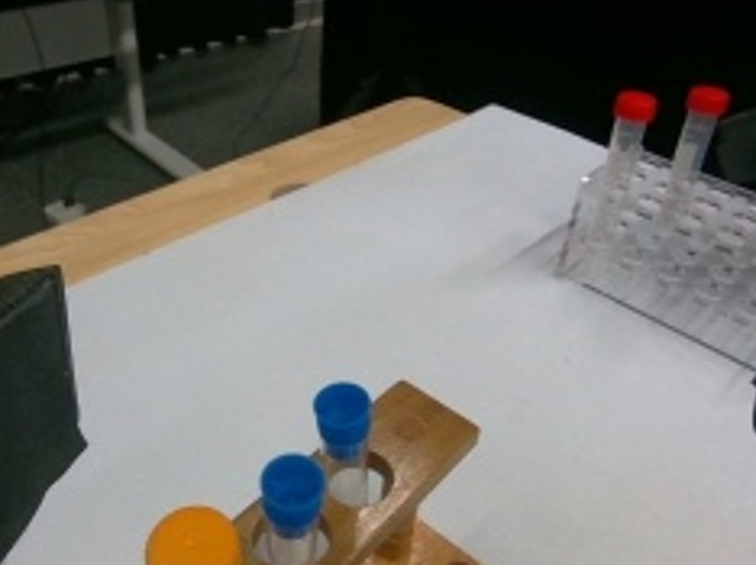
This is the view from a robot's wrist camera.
Prompt: Looking at a see-through print of this image from the printed side, is the orange-capped tube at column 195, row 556 to the right or left of the red cap at column 638, row 104?
A. left
B. right
Response: A

Prompt: If the orange-capped tube and the red cap at column 638, row 104 swapped places, would the orange-capped tube end up farther left in the picture?
A. yes
B. no
Response: B

Prompt: If you scatter-plot the objects' pixel coordinates on matplotlib's default y-up axes without inverting them, which of the orange-capped tube or the red cap at column 638, row 104 is plotted higher?
A. the orange-capped tube
B. the red cap
Response: A

